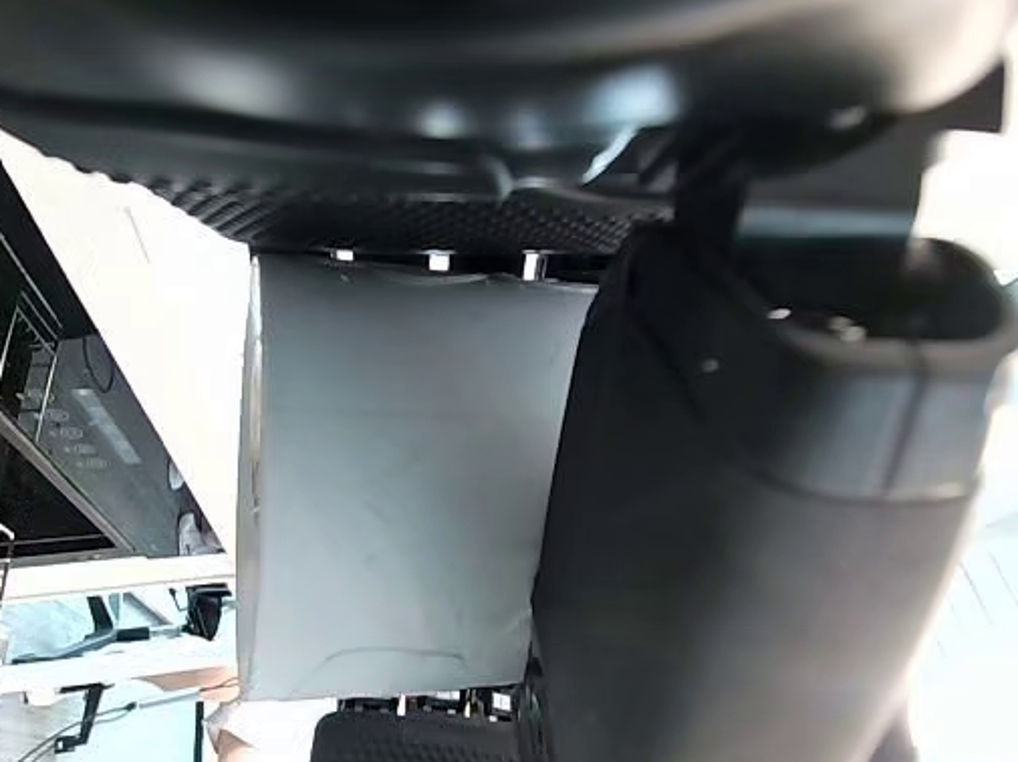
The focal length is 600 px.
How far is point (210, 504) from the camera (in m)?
0.49
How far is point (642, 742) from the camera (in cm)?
6.1
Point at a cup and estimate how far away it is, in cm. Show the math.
Position in the image: (392, 478)
Opposite edges: (390, 696), (422, 268)
Size in the image = sqrt((422 - 390)^2 + (696 - 268)^2) = 429 px
Real size ≈ 6.0 cm
Distance = focal length * real size / size in the image = 600 * 6.0 / 429 = 8.4 cm
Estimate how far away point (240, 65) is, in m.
0.04
